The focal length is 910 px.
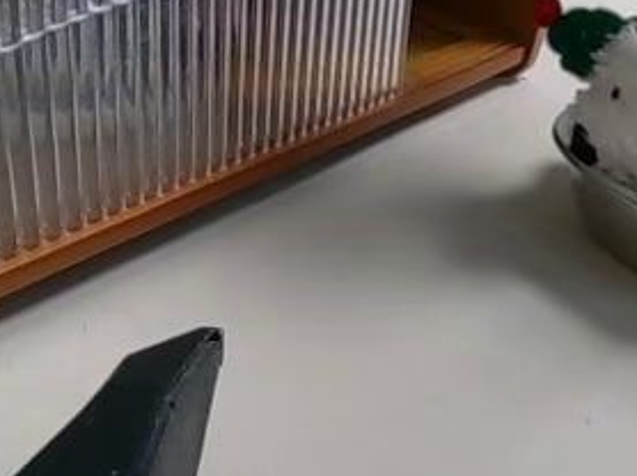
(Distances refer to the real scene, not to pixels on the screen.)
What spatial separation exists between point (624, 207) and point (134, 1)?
0.620ft

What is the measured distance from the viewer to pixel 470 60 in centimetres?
45.8

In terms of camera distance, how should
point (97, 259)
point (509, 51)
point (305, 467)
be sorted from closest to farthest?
point (305, 467)
point (97, 259)
point (509, 51)

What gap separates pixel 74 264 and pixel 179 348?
0.220 m

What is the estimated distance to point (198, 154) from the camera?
32.0cm

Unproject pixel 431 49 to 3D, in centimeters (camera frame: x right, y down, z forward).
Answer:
(5.8, -9.5, 46.2)

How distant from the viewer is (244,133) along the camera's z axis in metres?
0.334

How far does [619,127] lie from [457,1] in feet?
0.617

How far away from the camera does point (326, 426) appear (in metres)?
0.259

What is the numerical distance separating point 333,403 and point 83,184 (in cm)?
10.1

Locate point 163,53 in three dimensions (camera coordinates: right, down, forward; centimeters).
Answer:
(-4.6, -5.5, 28.7)

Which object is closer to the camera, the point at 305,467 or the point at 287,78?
the point at 305,467

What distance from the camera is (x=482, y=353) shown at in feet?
0.978

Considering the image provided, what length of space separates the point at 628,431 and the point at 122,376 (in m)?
0.222

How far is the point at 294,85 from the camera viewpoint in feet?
1.132

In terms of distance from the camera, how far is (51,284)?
299mm

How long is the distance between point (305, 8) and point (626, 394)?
17.5 cm

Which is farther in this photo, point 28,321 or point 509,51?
point 509,51

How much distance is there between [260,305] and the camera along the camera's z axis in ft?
0.997

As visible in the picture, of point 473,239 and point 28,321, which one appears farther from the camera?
point 473,239

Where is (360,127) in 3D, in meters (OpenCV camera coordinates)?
(0.019, -0.047, 0.391)

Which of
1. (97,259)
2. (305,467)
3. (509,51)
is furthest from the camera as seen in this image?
(509,51)

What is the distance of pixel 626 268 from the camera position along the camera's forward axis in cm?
35.6
